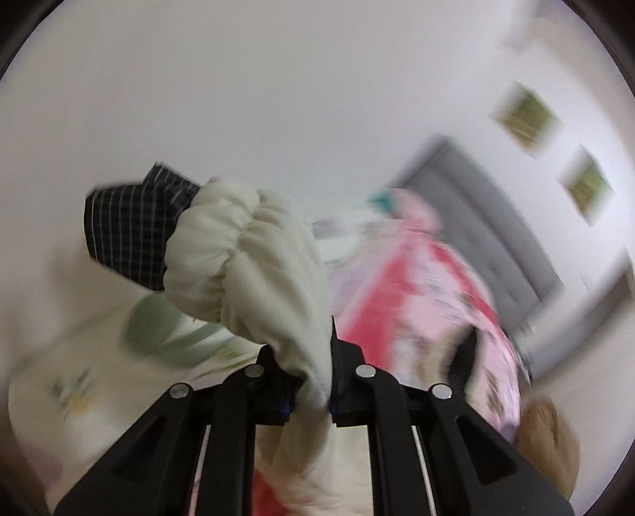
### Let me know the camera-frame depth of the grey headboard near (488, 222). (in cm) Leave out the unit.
140.1

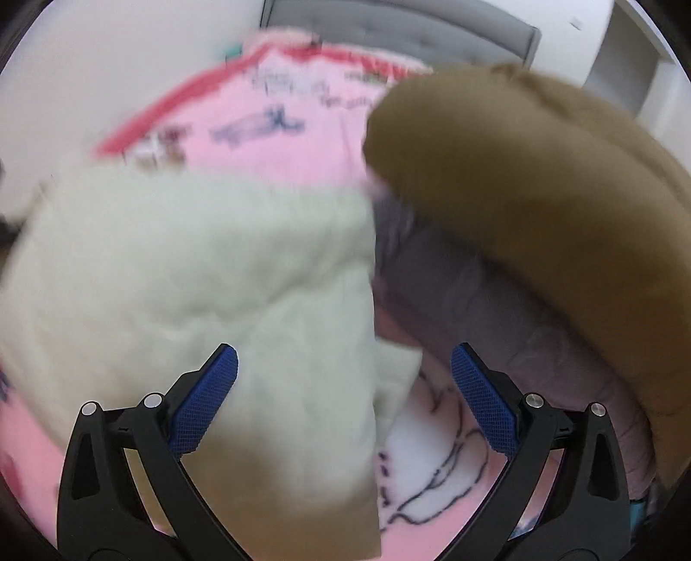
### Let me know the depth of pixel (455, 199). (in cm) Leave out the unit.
14.2

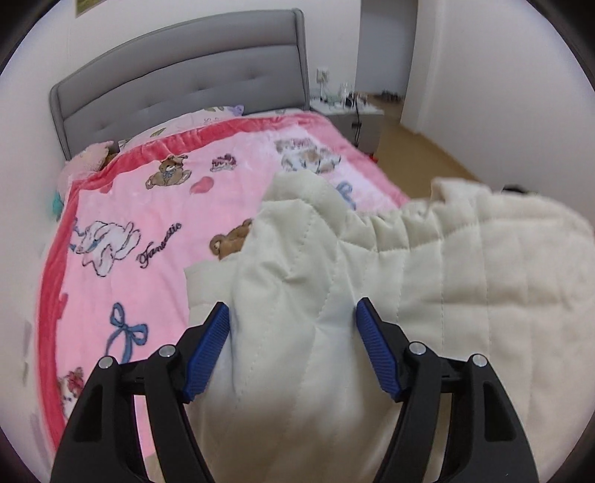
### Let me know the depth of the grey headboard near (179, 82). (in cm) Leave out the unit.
84.4

